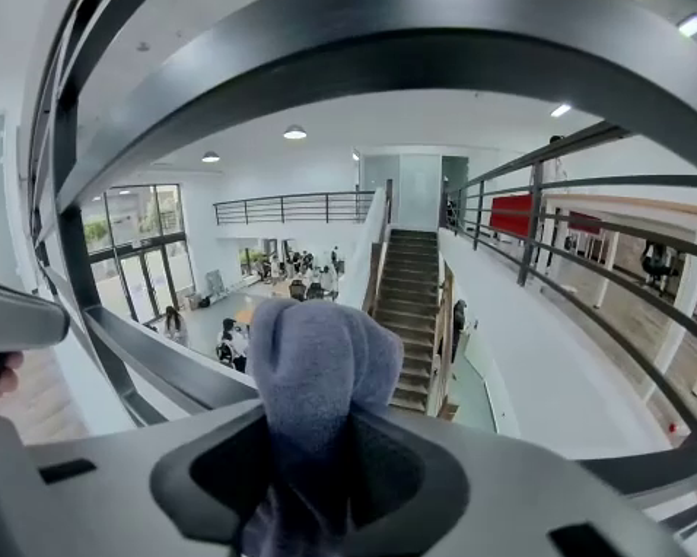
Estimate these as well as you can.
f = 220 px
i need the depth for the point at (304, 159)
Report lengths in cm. The point at (304, 159) sits about 617.3 centimeters away.
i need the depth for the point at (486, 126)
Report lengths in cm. The point at (486, 126) sits about 437.9 centimeters away.
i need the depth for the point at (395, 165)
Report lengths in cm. The point at (395, 165) sits about 690.0 centimeters away.
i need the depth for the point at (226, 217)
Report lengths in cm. The point at (226, 217) sits about 722.0 centimeters away.
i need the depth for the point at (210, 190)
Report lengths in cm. The point at (210, 190) sits about 686.9 centimeters away.
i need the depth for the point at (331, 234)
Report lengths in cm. The point at (331, 234) sits about 630.7 centimeters away.
